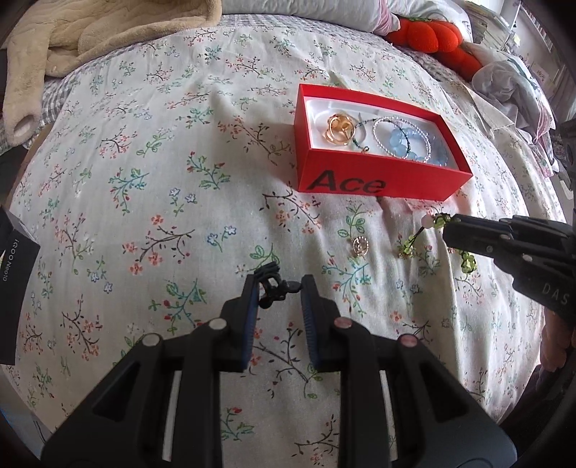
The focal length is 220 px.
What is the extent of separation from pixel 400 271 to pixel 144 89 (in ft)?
1.423

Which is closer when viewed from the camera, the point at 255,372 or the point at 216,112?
the point at 255,372

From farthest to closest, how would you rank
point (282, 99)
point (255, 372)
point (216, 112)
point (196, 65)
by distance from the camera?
point (196, 65) > point (282, 99) > point (216, 112) > point (255, 372)

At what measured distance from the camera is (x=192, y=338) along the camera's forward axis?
0.068 meters

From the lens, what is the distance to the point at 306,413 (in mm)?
112

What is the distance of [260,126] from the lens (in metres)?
0.222

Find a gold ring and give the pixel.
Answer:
(338, 129)

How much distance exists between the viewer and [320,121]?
0.184m

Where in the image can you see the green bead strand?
(437, 221)

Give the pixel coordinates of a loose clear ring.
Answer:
(360, 246)

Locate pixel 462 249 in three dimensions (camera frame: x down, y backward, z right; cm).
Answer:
(1.5, -11.1, 12.4)

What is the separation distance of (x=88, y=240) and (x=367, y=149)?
26.4 centimetres

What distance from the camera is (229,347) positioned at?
70 millimetres

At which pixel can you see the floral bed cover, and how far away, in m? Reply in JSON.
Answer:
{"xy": [143, 202], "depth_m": 0.169}

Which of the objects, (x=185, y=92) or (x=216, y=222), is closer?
(x=216, y=222)

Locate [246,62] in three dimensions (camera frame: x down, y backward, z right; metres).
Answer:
(-0.280, -0.299, -0.054)

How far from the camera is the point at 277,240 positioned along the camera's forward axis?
0.170 metres

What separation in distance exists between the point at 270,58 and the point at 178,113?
203 mm

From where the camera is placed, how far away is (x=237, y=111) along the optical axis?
8.98 inches

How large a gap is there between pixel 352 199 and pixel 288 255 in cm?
8.4

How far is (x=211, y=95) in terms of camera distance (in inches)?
9.45
